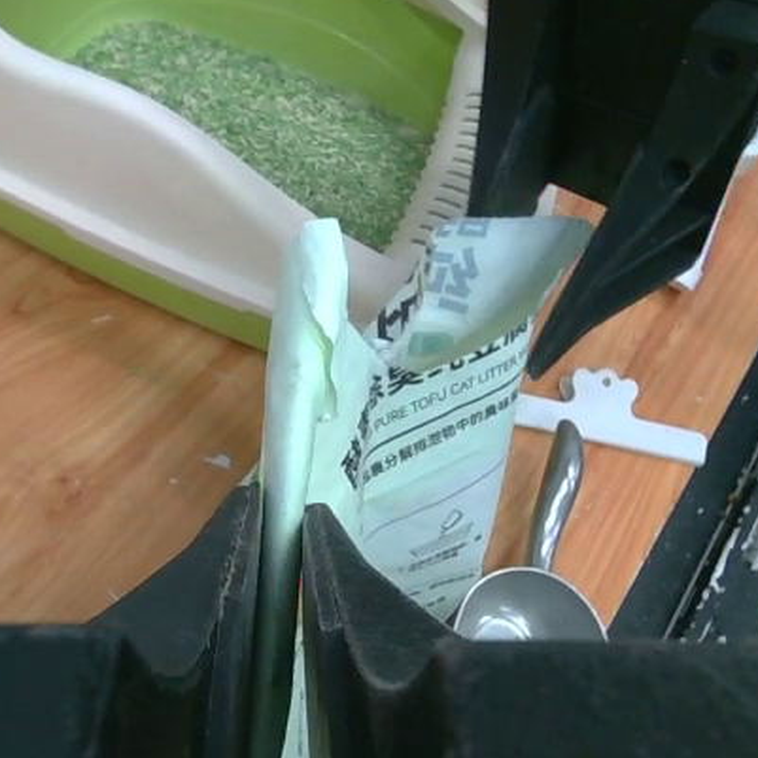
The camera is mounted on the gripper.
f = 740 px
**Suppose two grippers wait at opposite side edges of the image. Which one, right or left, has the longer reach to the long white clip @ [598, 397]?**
left

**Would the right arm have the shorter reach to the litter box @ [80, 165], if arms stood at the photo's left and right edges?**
no

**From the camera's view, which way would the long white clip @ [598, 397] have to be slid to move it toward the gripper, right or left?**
left

